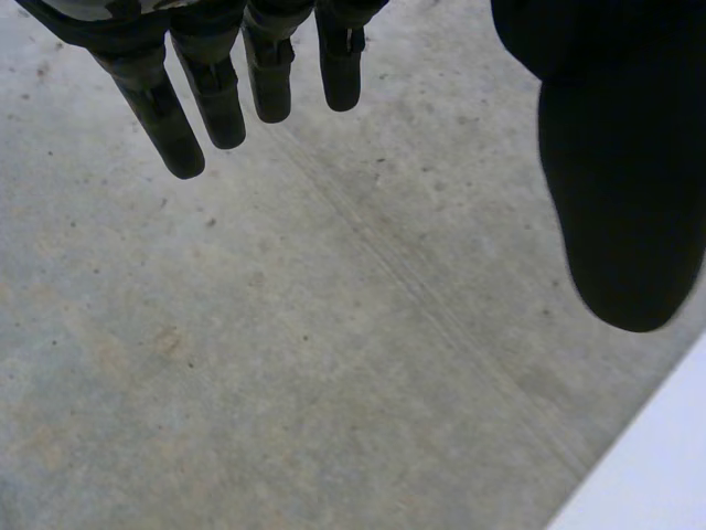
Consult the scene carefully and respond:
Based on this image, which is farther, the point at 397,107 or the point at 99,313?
the point at 397,107

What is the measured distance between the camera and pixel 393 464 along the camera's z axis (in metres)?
0.454

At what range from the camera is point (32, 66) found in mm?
519

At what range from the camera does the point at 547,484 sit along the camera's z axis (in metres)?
0.467

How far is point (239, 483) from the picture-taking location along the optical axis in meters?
0.432

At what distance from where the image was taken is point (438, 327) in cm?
49.8

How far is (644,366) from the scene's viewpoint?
516mm

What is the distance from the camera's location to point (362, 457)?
45.2 centimetres

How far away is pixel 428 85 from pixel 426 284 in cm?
27.6

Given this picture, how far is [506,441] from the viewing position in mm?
474

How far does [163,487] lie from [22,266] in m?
0.277

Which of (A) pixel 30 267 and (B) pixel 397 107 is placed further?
(B) pixel 397 107

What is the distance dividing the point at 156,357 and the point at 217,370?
0.216 feet

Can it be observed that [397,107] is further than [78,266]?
Yes

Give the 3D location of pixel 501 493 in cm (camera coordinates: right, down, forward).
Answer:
(15.7, 24.0, 45.9)

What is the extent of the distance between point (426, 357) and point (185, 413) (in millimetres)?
262

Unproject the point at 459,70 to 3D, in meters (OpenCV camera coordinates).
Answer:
(0.146, -0.275, 0.595)

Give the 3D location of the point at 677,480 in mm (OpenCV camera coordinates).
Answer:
(283, 185, 375)

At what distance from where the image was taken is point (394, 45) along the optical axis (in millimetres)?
593

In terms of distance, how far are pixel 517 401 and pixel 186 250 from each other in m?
0.410

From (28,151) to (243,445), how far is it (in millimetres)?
412
